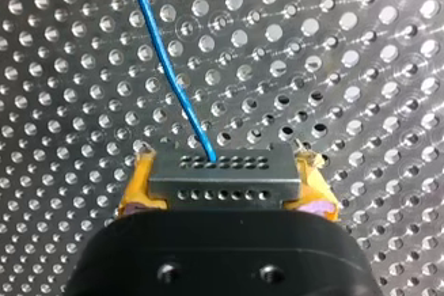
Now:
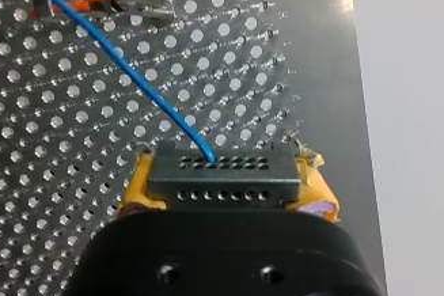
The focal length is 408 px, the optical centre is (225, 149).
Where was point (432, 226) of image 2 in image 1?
out of view
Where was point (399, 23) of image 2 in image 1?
out of view
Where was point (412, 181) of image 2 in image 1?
out of view
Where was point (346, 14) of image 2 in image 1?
out of view
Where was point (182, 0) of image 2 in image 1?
out of view
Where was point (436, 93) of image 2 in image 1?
out of view
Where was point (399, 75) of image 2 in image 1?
out of view
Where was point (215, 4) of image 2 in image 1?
out of view
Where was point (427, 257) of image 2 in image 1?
out of view
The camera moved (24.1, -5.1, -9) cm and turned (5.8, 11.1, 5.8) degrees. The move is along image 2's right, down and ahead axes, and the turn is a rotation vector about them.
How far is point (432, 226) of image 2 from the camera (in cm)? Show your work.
In image 1: out of view, so can't triangulate
Estimated depth ≈ 38.4 cm
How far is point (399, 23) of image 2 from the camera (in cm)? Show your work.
In image 1: out of view, so can't triangulate
Estimated depth ≈ 33.3 cm
